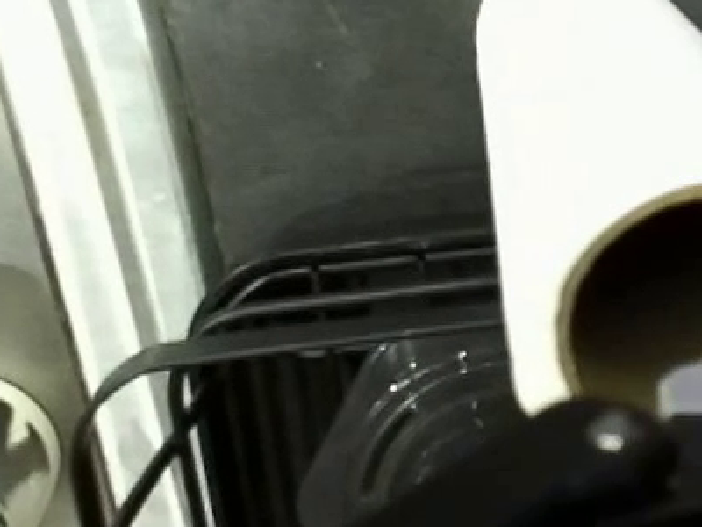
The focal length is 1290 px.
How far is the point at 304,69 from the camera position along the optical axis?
36.5 cm

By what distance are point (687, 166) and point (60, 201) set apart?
0.818ft

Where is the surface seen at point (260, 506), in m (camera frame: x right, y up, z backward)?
(-0.023, -0.065, -0.357)

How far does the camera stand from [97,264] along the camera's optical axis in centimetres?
38.4

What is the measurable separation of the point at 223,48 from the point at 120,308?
81 millimetres

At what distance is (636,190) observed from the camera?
16.5cm

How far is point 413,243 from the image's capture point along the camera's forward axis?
0.333 m

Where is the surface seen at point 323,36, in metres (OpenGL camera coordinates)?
(-0.007, 0.063, -0.362)

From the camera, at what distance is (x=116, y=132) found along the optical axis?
14.67 inches

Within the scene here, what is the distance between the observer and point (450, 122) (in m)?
0.367

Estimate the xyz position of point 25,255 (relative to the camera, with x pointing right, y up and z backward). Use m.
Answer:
(-0.126, 0.004, -0.542)

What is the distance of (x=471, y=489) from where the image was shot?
0.111m

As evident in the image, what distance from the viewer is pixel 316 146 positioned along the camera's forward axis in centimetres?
37.3

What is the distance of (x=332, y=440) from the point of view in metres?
0.333
